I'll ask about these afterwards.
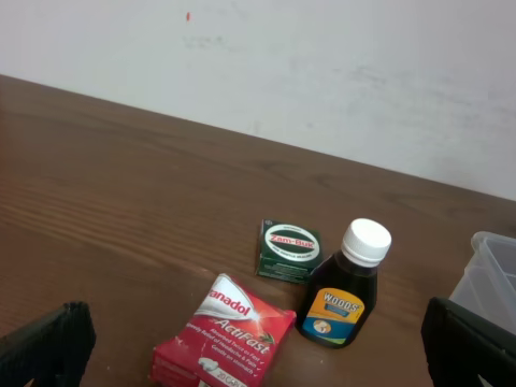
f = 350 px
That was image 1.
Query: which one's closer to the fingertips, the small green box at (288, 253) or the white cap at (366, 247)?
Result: The white cap
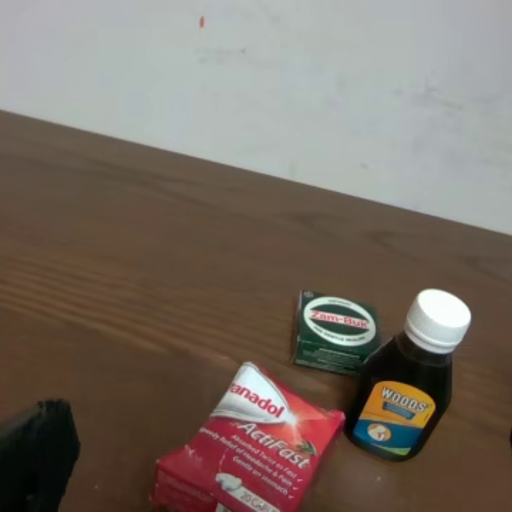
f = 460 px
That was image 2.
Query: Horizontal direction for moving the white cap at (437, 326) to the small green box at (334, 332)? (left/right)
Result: Left
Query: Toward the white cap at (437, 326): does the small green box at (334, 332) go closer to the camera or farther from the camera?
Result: Closer
